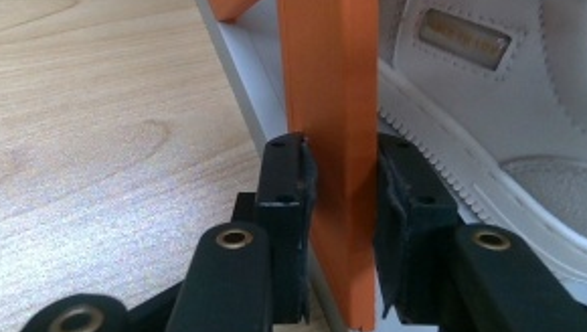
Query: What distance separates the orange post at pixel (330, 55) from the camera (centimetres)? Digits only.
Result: 7.0
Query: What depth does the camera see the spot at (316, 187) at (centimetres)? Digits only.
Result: 9.1
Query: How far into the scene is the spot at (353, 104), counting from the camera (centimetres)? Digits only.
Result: 7.0
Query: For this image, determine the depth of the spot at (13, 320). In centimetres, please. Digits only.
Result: 10.7
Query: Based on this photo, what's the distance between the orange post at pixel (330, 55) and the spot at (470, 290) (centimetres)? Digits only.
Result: 4.1
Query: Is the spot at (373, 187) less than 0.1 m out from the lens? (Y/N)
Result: Y.
